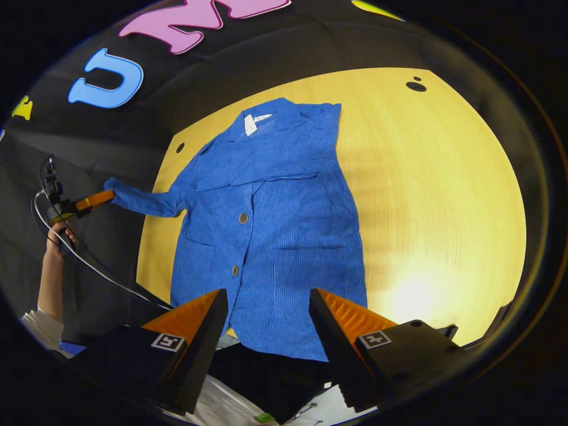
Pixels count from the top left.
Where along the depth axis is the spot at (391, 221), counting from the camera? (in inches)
10.0 in
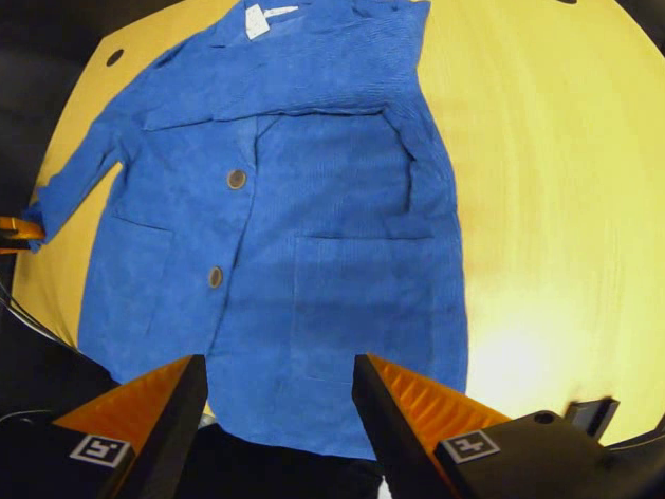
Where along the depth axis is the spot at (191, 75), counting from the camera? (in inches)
15.3 in
